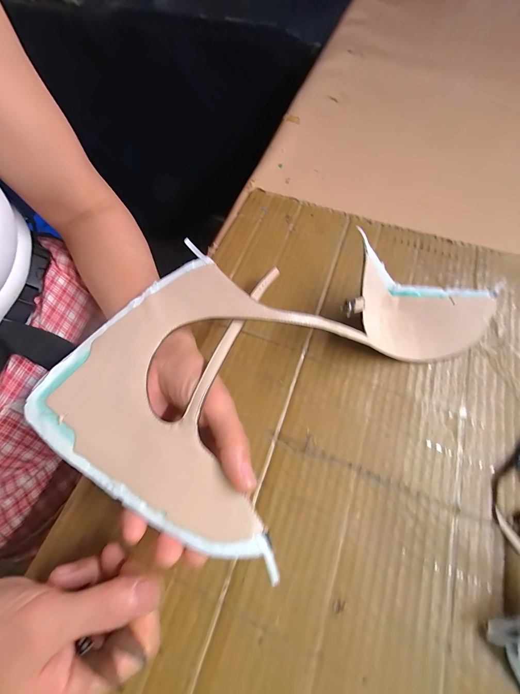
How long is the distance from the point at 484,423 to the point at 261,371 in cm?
20.1

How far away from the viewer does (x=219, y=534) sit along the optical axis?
0.17 m

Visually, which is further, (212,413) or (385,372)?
(385,372)

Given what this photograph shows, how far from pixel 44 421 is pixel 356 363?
10.21 inches

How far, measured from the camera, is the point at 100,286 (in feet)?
0.97

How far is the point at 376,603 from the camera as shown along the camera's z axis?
0.21 meters

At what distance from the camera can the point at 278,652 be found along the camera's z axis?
200mm

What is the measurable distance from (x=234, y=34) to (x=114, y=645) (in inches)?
39.35

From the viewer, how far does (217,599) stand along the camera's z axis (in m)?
0.21

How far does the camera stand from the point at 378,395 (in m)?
0.27

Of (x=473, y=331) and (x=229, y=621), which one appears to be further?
(x=473, y=331)

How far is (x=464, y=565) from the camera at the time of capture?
22.0 centimetres

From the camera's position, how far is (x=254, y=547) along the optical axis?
0.549ft

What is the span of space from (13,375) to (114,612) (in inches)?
8.20

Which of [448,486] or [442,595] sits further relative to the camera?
[448,486]

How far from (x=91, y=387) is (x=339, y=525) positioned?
0.698 feet

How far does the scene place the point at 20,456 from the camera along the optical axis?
0.925 ft

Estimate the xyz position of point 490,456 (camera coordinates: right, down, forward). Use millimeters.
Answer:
(193, 91, 252)

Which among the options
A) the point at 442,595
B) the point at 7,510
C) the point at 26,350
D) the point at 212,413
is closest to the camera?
the point at 212,413

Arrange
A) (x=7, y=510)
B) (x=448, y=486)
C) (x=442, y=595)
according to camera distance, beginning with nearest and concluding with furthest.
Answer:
(x=442, y=595)
(x=448, y=486)
(x=7, y=510)

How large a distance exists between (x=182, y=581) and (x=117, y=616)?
6.6 centimetres

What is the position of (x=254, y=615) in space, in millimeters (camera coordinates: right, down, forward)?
(-4, 183, 206)

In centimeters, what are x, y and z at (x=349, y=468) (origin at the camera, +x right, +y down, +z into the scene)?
(7.3, 10.0, 24.8)
